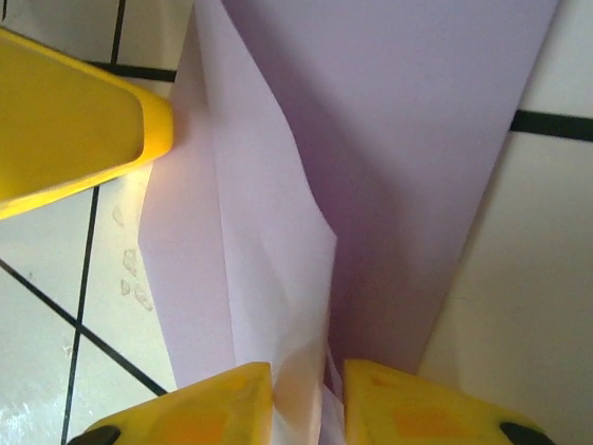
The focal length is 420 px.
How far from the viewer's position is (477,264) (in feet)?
0.263

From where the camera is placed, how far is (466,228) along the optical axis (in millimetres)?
81

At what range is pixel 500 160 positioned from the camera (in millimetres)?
78

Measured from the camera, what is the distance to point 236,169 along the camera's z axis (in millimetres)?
111

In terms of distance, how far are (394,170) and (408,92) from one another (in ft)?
0.054

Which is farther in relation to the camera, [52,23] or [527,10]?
[52,23]

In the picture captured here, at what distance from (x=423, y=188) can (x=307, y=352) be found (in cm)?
4.4

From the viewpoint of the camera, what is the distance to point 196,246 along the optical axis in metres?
0.125

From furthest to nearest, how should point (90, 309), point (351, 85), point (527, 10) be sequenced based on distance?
point (90, 309), point (351, 85), point (527, 10)

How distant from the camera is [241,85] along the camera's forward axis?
0.368ft

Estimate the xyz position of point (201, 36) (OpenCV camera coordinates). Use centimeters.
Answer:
(-2.8, -5.5, 12.3)

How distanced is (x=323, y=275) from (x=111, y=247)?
9.2 centimetres

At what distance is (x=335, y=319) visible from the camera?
0.098 metres

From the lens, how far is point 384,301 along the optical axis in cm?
9.1

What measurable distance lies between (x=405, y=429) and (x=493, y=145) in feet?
0.175

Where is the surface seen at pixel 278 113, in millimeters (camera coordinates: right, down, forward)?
(-4, -27, 104)

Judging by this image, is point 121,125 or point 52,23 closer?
point 121,125

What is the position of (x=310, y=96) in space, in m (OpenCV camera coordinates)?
(0.003, -0.030, 0.101)

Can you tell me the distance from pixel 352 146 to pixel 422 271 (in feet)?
0.104

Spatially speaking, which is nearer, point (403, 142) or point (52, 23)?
point (403, 142)

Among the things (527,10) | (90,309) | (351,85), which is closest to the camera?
(527,10)

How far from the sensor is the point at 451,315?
0.083m

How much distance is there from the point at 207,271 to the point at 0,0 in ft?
0.614
